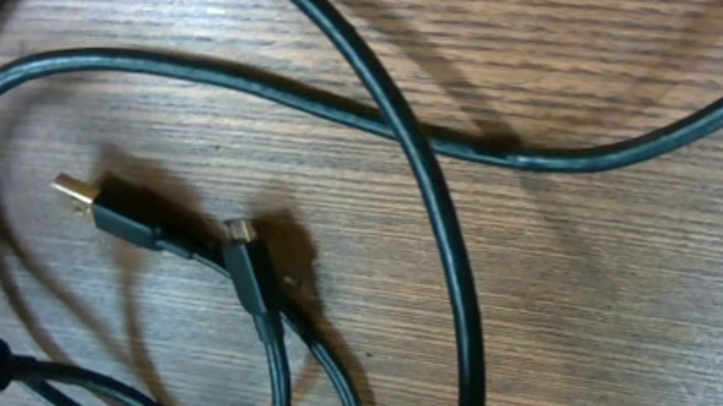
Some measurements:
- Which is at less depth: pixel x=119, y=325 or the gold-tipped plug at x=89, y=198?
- The gold-tipped plug at x=89, y=198
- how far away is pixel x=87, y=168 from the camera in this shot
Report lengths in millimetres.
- 173 mm
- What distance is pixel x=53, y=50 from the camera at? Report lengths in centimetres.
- 16.1 cm
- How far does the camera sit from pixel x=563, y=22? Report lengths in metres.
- 0.124 m
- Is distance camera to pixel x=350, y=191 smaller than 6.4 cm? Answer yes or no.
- No
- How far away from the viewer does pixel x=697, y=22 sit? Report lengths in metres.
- 0.116 m
